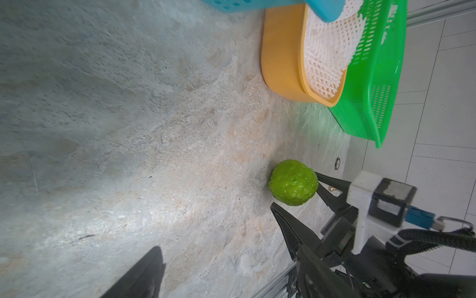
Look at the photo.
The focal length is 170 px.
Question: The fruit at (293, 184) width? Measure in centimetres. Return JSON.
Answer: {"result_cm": 7.0}

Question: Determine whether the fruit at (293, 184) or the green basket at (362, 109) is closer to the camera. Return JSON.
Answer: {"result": "fruit"}

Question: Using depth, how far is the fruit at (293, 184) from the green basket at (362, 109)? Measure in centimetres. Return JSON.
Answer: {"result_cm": 20.5}

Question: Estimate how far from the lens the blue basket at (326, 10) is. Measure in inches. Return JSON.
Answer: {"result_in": 4.5}

